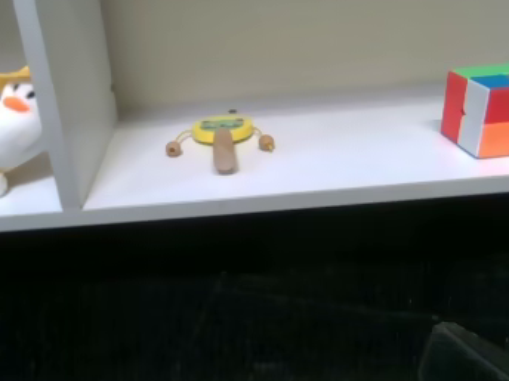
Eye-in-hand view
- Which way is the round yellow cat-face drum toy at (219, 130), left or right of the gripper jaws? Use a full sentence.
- Relative to the end effector, the round yellow cat-face drum toy at (219, 130) falls on the right.
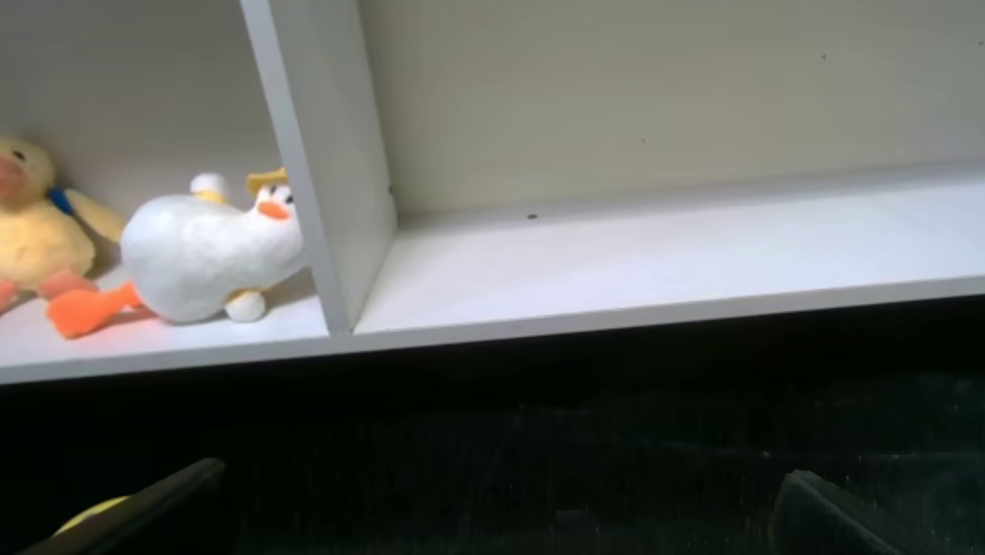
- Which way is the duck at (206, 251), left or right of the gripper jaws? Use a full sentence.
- Relative to the end effector, the duck at (206, 251) falls on the left.
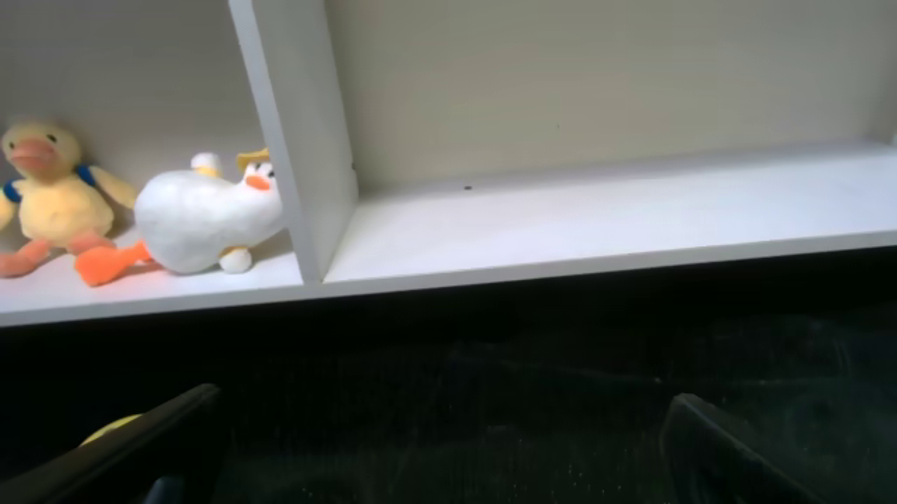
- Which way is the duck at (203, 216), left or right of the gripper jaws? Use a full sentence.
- Relative to the end effector, the duck at (203, 216) falls on the left.
